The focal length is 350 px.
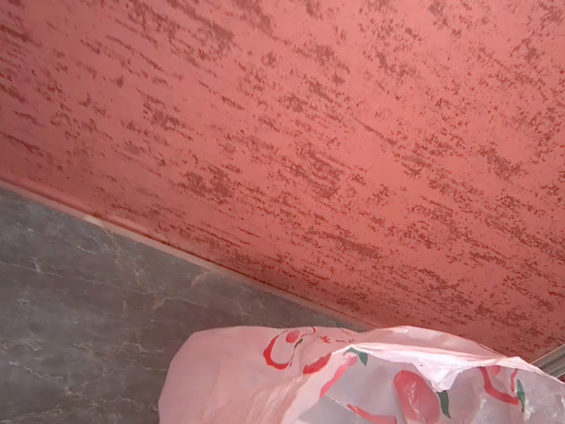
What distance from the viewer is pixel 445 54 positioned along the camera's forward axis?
0.387 meters

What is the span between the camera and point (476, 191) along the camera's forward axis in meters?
0.482

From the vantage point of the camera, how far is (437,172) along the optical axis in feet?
1.524

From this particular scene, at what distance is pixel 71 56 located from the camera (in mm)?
391

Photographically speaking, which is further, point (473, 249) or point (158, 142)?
point (473, 249)

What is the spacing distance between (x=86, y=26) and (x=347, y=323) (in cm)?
51.9

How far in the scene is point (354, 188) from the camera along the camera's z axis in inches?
18.79

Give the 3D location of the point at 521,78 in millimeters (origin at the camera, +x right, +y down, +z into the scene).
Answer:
(257, -132, 400)

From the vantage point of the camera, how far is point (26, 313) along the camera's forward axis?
0.359 metres

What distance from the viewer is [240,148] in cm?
44.8

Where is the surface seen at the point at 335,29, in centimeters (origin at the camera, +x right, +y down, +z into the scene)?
(5.3, -16.7, 37.4)

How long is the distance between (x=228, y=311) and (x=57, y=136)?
29.9 cm

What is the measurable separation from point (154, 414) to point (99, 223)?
25.4 cm

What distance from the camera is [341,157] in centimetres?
45.2

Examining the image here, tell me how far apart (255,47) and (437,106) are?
8.35 inches

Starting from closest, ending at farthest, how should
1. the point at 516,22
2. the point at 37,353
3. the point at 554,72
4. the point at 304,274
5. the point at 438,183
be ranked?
the point at 37,353, the point at 516,22, the point at 554,72, the point at 438,183, the point at 304,274

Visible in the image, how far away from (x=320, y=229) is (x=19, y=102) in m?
0.398

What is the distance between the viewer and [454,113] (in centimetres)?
42.2

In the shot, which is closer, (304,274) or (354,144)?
(354,144)

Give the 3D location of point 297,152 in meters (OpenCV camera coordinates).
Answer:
(0.018, -0.066, 0.448)

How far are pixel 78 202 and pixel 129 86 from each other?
180 millimetres

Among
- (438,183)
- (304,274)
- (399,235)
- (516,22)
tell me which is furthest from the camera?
(304,274)

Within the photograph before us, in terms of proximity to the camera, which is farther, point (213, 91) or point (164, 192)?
point (164, 192)
